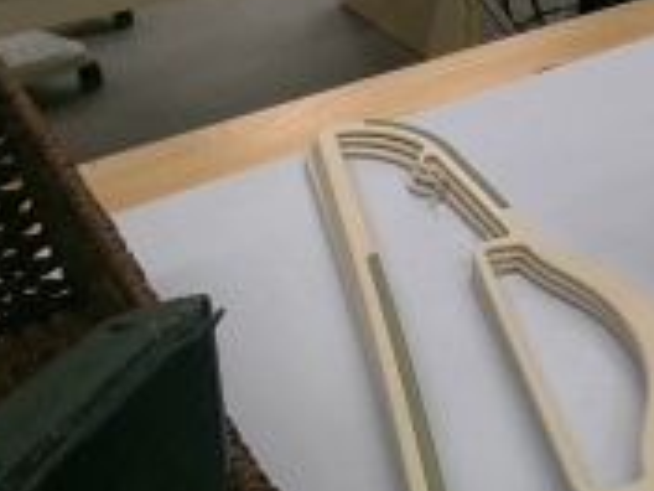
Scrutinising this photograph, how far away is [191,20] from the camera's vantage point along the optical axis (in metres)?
2.268

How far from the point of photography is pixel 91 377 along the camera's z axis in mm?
78

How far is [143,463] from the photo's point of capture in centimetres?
7.9

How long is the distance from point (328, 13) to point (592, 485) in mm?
2102

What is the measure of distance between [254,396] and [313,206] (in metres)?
0.136

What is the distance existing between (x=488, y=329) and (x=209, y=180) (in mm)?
224

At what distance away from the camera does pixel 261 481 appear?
0.156m

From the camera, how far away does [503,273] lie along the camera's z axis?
1.270 ft

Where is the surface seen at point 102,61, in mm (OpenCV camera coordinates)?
(-516, -435, 2093)

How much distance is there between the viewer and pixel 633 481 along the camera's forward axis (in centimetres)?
28.2

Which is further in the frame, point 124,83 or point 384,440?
point 124,83

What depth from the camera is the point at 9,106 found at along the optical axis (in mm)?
310

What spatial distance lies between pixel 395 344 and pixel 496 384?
1.80 inches

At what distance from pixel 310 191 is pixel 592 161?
0.538 feet

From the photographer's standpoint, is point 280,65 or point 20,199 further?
point 280,65

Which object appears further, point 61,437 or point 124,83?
point 124,83

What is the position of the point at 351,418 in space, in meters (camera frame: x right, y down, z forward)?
(0.010, 0.069, 0.326)

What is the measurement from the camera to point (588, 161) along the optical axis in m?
0.458

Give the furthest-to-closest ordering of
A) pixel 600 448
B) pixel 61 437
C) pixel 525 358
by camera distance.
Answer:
pixel 525 358, pixel 600 448, pixel 61 437

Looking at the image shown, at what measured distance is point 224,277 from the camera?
407mm

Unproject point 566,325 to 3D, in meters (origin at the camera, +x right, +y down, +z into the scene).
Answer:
(0.108, 0.036, 0.353)

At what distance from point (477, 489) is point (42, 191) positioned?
7.52 inches

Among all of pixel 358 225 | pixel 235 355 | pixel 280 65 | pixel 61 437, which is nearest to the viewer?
pixel 61 437
